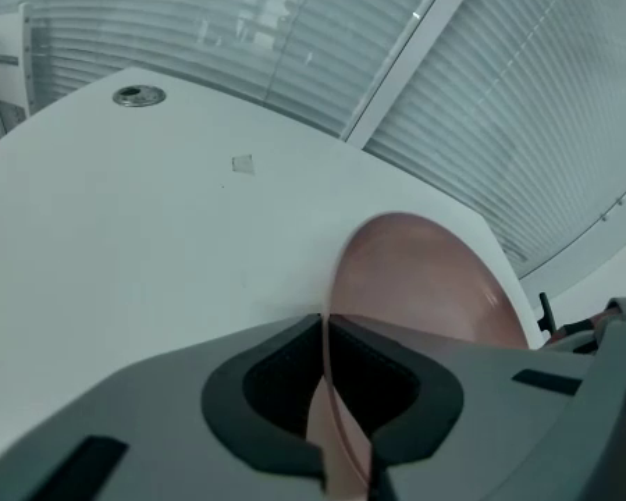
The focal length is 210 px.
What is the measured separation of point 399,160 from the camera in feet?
1.144

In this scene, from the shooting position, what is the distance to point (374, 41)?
19.3cm

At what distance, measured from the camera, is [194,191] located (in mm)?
147

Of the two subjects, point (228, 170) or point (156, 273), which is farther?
point (228, 170)

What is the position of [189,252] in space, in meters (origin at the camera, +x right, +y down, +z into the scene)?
(-0.079, 0.003, 0.125)

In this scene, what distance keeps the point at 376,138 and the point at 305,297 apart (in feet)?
0.997

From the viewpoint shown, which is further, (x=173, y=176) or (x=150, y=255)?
(x=173, y=176)

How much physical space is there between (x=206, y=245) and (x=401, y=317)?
158 mm

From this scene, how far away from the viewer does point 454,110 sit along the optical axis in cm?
25.8

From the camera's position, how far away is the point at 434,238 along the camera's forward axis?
0.635 ft

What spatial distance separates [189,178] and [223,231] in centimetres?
5.7

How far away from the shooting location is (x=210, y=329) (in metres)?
0.111

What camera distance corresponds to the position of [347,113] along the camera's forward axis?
11.33 inches

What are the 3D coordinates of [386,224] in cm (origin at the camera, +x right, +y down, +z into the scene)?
(6.4, -2.2, 17.8)

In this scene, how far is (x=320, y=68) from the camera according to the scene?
0.234 m

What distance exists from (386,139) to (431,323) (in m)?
0.297

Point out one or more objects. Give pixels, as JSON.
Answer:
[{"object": "white table", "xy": [124, 249]}]

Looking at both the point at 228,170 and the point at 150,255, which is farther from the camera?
the point at 228,170
